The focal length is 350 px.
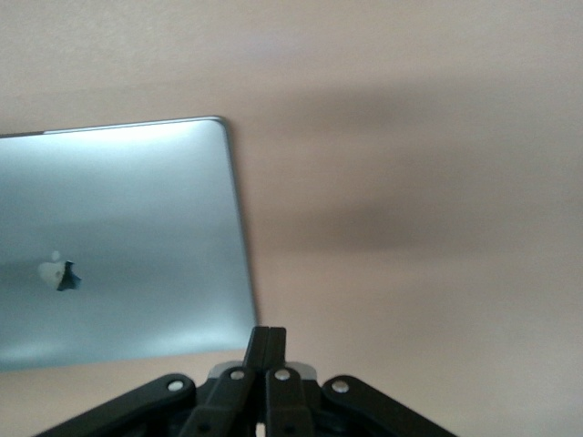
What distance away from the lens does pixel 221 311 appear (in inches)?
12.39

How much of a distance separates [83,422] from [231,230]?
196 millimetres

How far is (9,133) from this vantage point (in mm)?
250

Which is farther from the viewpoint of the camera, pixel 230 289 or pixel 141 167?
pixel 230 289

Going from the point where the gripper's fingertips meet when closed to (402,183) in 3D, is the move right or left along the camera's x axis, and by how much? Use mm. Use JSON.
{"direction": "right", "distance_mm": 98}

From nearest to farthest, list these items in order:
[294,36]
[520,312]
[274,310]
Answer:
[294,36] < [274,310] < [520,312]

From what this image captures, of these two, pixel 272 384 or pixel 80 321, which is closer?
pixel 272 384

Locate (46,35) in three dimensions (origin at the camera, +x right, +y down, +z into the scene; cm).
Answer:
(-16.1, -12.0, 22.7)

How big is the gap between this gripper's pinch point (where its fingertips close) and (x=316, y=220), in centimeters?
14.5

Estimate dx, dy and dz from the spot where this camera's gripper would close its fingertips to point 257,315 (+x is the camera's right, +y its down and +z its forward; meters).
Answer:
(-0.023, 0.029, 0.165)

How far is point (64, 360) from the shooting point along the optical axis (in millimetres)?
326

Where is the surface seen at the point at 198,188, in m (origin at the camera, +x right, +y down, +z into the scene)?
(-0.072, -0.024, 0.265)

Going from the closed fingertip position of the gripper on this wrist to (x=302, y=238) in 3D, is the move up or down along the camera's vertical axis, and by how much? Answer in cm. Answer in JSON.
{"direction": "up", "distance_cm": 4.4}

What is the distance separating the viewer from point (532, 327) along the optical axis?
1.181 feet

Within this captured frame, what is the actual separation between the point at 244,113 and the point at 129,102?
8.1cm

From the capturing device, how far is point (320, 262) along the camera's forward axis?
310 mm

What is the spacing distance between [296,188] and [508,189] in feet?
0.59

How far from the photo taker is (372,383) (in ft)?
1.23

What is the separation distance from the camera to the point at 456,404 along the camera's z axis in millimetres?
400

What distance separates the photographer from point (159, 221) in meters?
0.28

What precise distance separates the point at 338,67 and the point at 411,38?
54 millimetres

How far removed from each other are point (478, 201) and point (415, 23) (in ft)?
0.50

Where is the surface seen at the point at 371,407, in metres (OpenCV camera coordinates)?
(0.022, 0.053, 0.099)

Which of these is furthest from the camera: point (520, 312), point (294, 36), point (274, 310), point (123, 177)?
point (520, 312)

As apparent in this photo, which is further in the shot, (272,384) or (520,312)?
(520,312)

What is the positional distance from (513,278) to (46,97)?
0.42 meters

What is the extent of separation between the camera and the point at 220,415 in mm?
89
